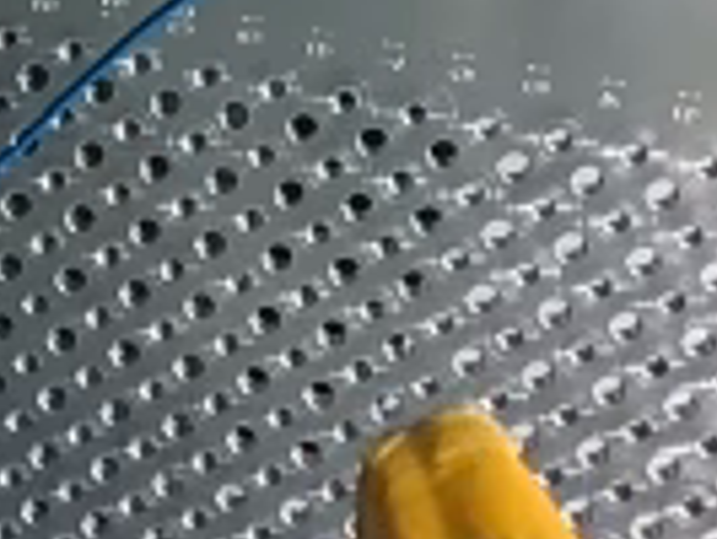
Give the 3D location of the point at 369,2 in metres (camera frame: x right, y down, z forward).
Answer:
(0.003, -0.074, 0.456)

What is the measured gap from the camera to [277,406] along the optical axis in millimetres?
496

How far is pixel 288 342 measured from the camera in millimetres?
489

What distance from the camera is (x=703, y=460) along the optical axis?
49.6 cm

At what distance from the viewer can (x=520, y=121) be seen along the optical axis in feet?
1.527

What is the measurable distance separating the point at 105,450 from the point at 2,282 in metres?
0.062

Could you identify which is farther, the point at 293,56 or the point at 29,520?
the point at 29,520

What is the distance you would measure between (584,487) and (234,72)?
161mm

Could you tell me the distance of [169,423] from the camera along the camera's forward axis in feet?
1.643

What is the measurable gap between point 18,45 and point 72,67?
1.7 cm

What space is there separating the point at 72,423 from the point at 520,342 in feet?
0.450

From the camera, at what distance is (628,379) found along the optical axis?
19.25 inches

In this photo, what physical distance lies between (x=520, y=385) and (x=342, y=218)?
0.072 metres

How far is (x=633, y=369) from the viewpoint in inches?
19.20

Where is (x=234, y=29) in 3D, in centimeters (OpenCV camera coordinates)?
(-3.5, -6.8, 46.0)

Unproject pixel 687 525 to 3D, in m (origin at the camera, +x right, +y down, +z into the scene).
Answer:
(0.094, 0.074, 0.502)

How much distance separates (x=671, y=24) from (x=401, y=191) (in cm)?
8.5

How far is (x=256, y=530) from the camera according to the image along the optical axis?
20.13 inches

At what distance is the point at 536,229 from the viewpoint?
1.560 feet
